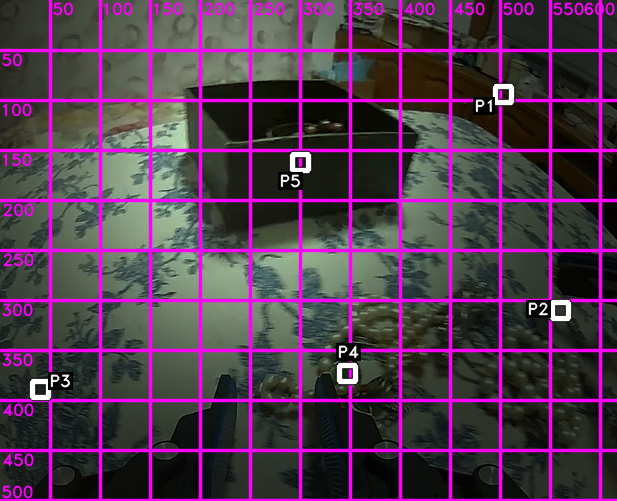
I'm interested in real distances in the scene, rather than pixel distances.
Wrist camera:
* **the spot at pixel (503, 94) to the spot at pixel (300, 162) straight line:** 142.8cm
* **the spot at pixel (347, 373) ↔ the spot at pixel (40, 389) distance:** 13.7cm
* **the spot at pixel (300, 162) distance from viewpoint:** 18.8cm
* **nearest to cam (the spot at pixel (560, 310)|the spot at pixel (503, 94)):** the spot at pixel (560, 310)
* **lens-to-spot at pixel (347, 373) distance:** 13.8cm
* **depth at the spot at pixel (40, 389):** 11.0cm
